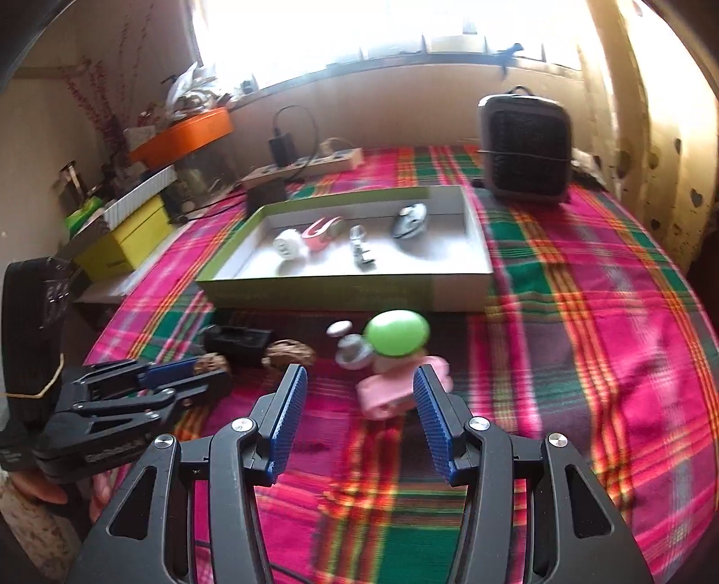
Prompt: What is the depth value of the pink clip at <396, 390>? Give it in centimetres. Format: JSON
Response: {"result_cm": 13.2}

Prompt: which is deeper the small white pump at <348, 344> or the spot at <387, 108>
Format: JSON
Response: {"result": "spot at <387, 108>"}

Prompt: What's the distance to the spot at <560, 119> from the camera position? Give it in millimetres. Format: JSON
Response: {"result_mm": 187}

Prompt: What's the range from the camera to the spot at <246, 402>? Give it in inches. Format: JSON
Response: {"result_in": 6.5}

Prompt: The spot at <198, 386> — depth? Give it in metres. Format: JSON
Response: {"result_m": 0.147}

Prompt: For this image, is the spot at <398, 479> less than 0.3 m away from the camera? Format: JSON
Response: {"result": true}

